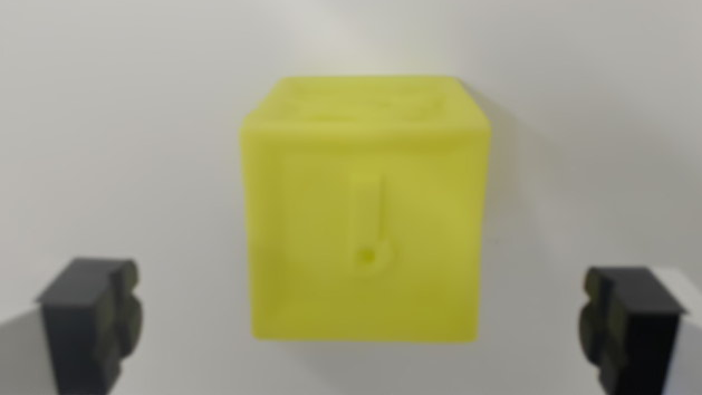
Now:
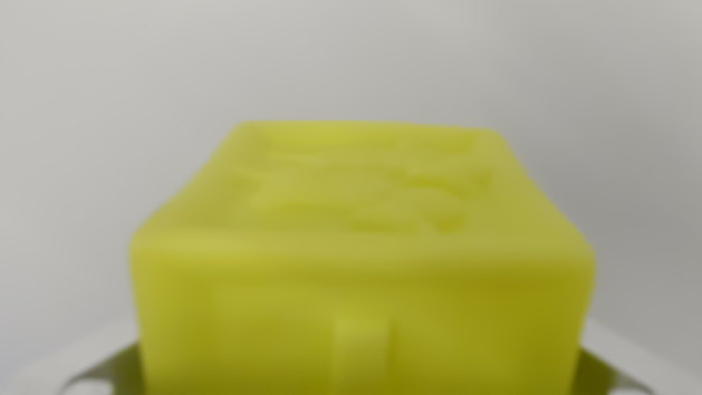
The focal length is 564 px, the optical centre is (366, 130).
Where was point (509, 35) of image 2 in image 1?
[673, 93]
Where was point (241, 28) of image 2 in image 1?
[113, 103]
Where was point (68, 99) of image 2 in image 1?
out of view
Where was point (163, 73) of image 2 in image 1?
out of view
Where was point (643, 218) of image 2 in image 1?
out of view
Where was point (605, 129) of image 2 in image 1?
out of view
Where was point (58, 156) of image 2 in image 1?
out of view
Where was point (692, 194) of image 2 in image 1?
out of view
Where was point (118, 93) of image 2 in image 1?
out of view
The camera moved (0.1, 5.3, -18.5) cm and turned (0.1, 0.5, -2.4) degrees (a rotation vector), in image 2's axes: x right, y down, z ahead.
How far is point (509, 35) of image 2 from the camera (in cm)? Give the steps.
Same point in image 1: (673, 93)
Lens distortion: small
With the camera's turn undone = (673, 93) rotated by (-0.1, -0.5, 2.4) degrees = (668, 107)
Shift in x = 668 - 509 = 159 px
Pixels from centre = 668 - 366 = 302 px
Depth = (focal length * move right - pixels from centre * move ahead) / shift = (564 * 0.1 - 302 * (-18.5)) / 159 = (56.4 - (-5587)) / 159 = 5643.4 / 159 = 35.5 cm
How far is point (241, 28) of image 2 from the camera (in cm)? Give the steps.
Same point in image 1: (113, 103)
Lens distortion: small
With the camera's turn undone = (113, 103) rotated by (-0.1, -0.5, 2.4) degrees = (108, 93)
Shift in x = 108 - 241 = -133 px
Pixels from centre = 108 - 366 = -258 px
Depth = (focal length * move right - pixels from centre * move ahead) / shift = (564 * 0.1 - (-258) * (-18.5)) / (-133) = (56.4 - 4773) / (-133) = -4716.6 / (-133) = 35.5 cm
